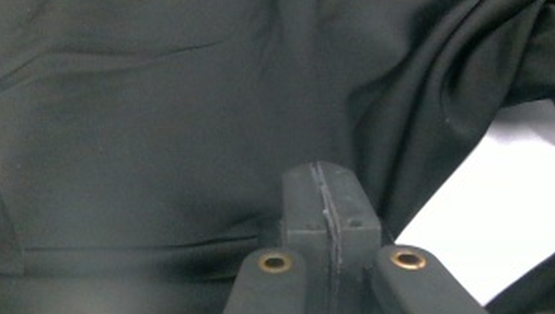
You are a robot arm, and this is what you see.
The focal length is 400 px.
depth of the point at column 214, row 236:
10.8 cm
distance between the shorts at column 167, row 117 and the point at column 138, row 101:
1.3 cm
the shorts at column 167, row 117 distance from viewpoint:
13.0 cm
the point at column 459, row 64 distance from viewpoint:
13.5 cm
camera depth of the point at column 361, row 140:
12.7 cm
depth reading for the point at column 407, row 84:
13.0 cm
the point at column 400, row 30 distance to camera:
14.2 cm
